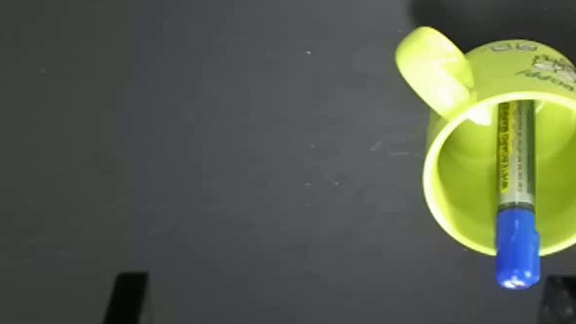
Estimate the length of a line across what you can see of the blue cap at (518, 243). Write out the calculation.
Real size ≈ 4.0 cm
Opposite edges: (518, 208), (518, 289)
Size in pixels = 289 − 208 = 81 px
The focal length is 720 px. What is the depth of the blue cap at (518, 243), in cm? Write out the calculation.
Depth = focal length × real size / size in pixels = 720 × 4.0 / 81 = 35.6 cm
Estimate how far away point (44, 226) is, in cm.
56.1
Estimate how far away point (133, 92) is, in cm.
48.5
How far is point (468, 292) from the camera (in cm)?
48.8
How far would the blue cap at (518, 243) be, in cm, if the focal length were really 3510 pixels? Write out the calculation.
Depth = focal length × real size / size in pixels = 3510 × 4.0 / 81 = 173.3 cm
